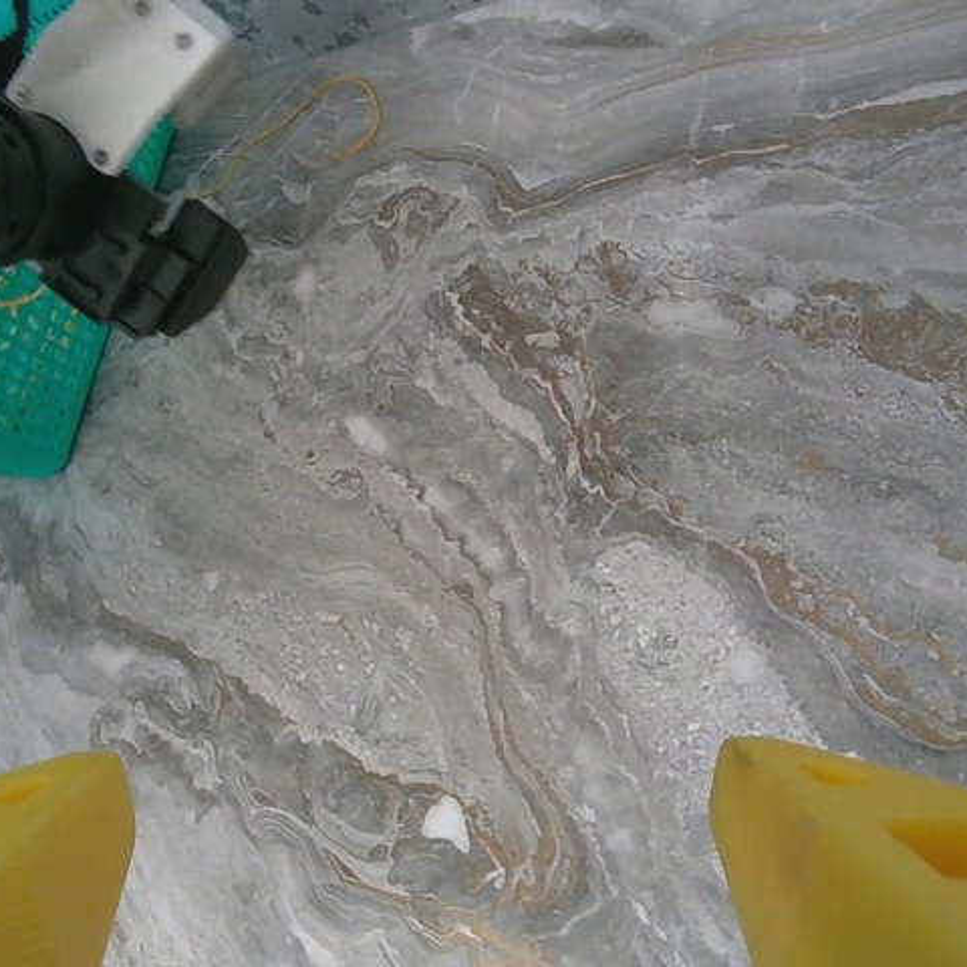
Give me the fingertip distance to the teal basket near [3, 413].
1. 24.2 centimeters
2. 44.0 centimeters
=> 2.
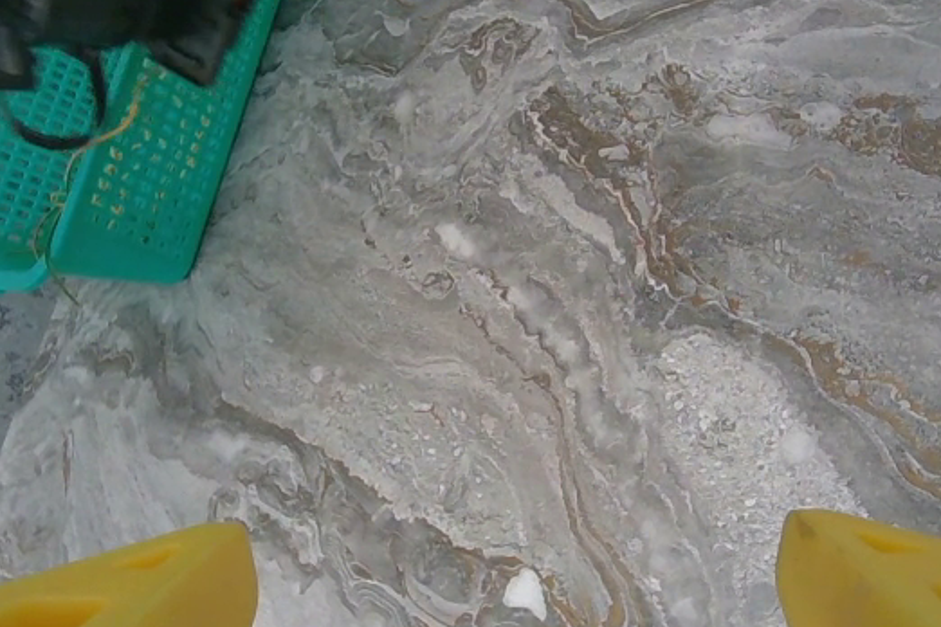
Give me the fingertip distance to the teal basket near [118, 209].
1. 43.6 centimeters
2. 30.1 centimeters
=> 1.
